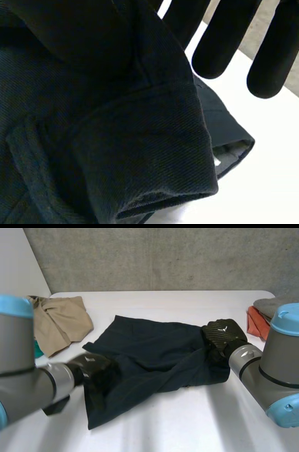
<question>How far into the scene is the spot at pixel (251, 117), counting from the camera? (in mm) A rough figure will do. Number only.</question>
<answer>429</answer>
<question>Could you estimate how far the spot at pixel (251, 212) is from the camera? (in mm) A rough figure will do. Number only.</question>
<answer>282</answer>
<question>Can you tell me whether the spot at pixel (235, 178) or the spot at pixel (269, 118) is closer to the camera?</question>
<answer>spot at pixel (235, 178)</answer>
<question>Not the pixel distance, the real one: how far is the spot at pixel (235, 178) from the spot at pixel (258, 197)? (in mm) A rough figure will do. Number only.</question>
<answer>29</answer>
<question>Estimate the camera's range to the spot at pixel (215, 210). (in mm) A rough figure will do. Number only.</question>
<answer>265</answer>
<question>Which is at a greater distance from the camera, the spot at pixel (258, 197) or the spot at pixel (296, 175)?</question>
<answer>spot at pixel (296, 175)</answer>
